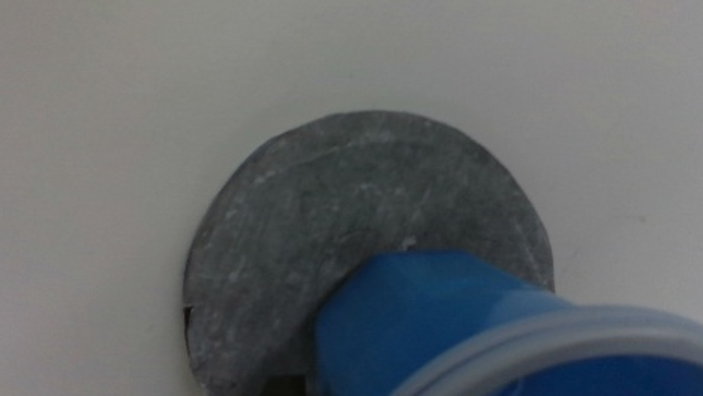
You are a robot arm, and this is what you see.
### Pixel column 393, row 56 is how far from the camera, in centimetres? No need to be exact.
16 centimetres

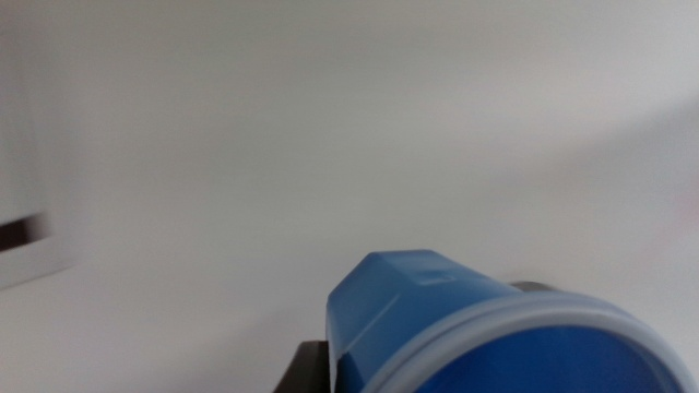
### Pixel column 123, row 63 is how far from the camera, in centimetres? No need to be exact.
26 centimetres

